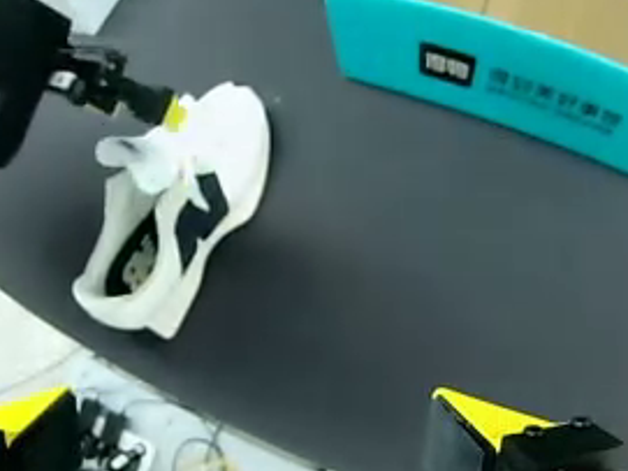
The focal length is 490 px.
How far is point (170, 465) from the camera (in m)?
1.096
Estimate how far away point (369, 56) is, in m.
0.488
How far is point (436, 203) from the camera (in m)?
0.482
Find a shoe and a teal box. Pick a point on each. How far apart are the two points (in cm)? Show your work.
Shoe: pixel (188, 182), depth ≈ 46.2 cm
Teal box: pixel (517, 77), depth ≈ 39.8 cm
Gap in the image plane ≈ 32.3 cm
Depth gap = 46.2 - 39.8 = 6.4 cm
Total distance = sqrt(gap in the image plane^2 + depth gap^2) = sqrt(32.3^2 + 6.4^2) = 32.9 cm
